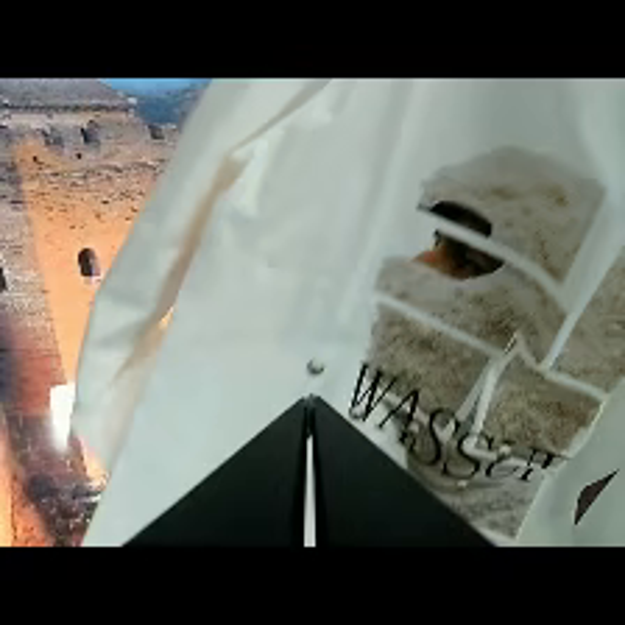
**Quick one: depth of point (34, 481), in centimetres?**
50.9 centimetres.

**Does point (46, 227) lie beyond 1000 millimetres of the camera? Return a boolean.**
False

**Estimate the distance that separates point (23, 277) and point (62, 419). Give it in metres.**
0.118 metres.

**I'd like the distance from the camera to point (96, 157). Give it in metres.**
0.553 metres.

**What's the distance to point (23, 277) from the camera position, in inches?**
21.1 inches.

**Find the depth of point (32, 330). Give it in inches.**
21.1 inches.

